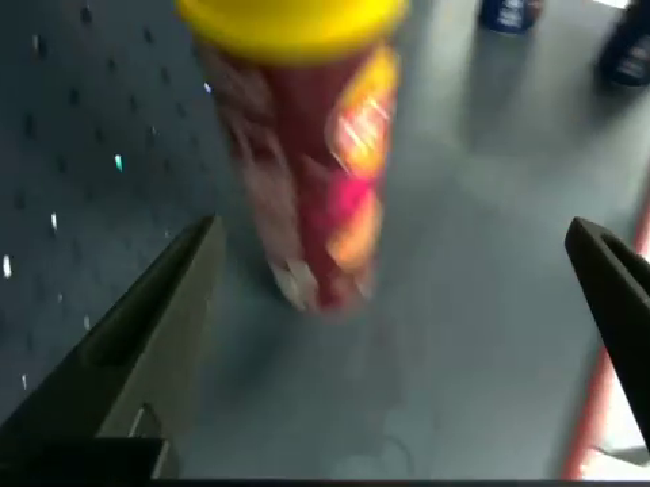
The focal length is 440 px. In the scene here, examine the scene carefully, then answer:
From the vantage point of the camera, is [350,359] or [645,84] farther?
[645,84]

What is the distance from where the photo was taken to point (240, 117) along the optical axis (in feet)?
0.523

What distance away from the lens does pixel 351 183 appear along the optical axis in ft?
0.606

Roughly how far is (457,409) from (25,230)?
0.246 meters

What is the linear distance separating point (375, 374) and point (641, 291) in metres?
0.193

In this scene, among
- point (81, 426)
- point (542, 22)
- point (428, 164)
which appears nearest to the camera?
point (81, 426)

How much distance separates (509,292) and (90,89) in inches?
10.41

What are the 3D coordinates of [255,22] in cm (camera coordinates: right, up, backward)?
(-1.9, 6.1, -12.5)

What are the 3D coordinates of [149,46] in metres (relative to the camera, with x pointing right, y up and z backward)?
(-0.091, 0.103, -0.242)

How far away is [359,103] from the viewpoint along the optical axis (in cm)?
15.3

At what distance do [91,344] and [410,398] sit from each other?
8.17 inches

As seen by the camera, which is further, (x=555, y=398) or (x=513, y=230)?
(x=513, y=230)

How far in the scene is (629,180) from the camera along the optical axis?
319 millimetres

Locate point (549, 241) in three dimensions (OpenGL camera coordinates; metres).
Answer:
(0.158, 0.001, -0.299)

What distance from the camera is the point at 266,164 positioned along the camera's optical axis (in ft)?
0.580

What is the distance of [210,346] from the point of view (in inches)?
11.22

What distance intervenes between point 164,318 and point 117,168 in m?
0.195

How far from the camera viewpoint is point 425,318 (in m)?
0.279

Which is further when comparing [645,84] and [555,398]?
[645,84]

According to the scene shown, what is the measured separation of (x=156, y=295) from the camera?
97 mm

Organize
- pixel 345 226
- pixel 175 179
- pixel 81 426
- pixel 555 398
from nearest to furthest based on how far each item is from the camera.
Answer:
pixel 81 426
pixel 345 226
pixel 555 398
pixel 175 179

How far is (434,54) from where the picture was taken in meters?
0.426

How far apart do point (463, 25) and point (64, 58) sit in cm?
37.9
